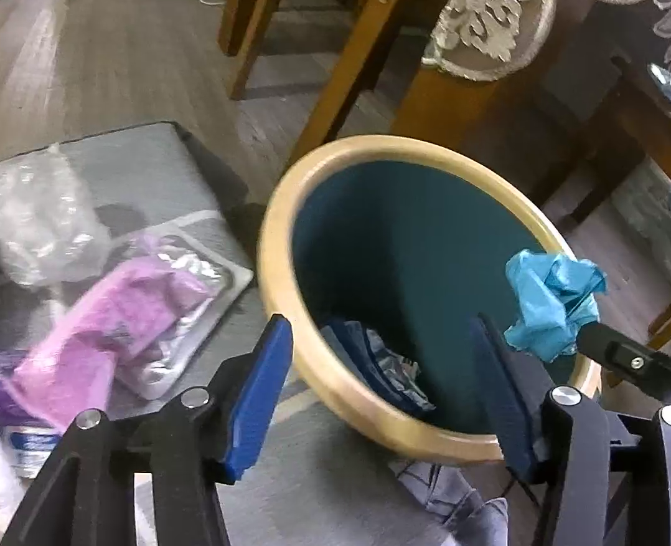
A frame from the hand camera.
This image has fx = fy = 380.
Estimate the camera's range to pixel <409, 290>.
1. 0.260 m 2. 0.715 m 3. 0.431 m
3

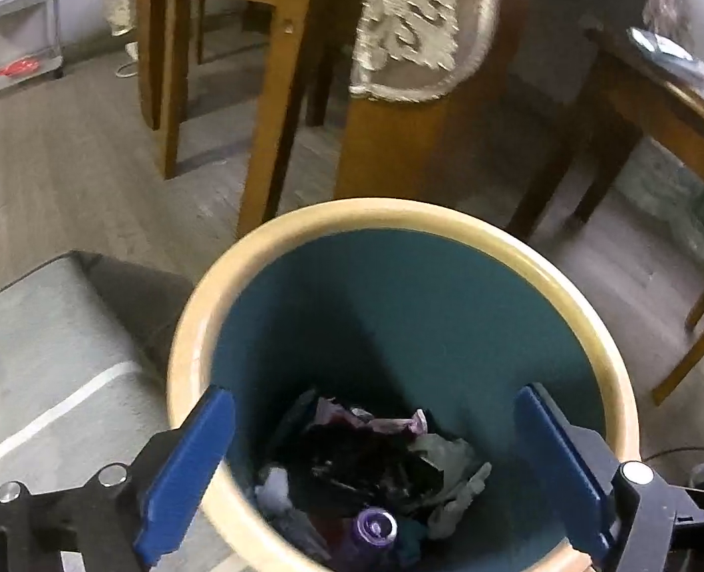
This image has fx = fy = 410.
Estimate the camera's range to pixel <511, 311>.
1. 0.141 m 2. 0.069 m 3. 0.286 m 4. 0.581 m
3

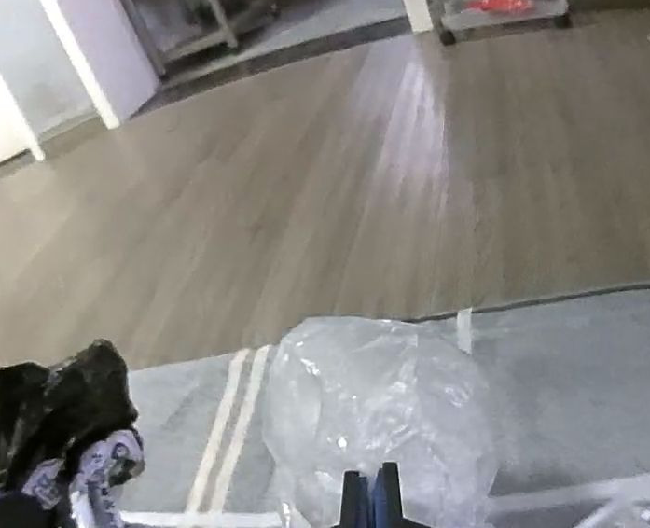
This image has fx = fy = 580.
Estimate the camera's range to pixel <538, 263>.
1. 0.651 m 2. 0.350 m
1

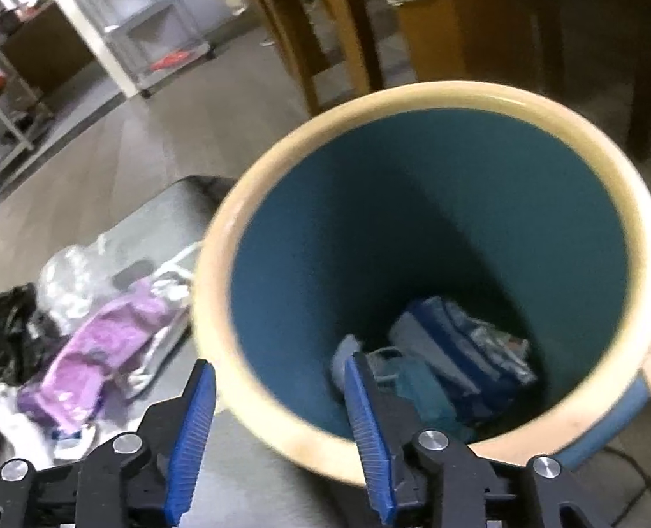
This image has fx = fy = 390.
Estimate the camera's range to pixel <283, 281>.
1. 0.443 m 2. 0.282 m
2

